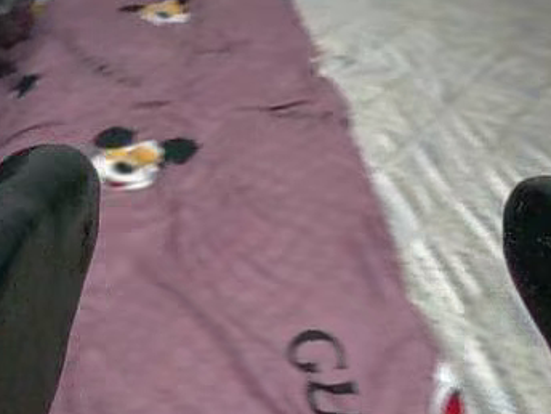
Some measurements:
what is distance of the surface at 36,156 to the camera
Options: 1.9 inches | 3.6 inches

3.6 inches

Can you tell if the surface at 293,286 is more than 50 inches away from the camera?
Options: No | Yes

No

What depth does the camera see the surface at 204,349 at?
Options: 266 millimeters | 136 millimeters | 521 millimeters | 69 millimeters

521 millimeters

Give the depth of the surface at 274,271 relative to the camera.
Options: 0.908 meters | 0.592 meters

0.592 meters

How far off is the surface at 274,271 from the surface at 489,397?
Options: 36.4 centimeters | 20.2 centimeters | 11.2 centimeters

20.2 centimeters

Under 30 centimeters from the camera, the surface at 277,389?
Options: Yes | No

No

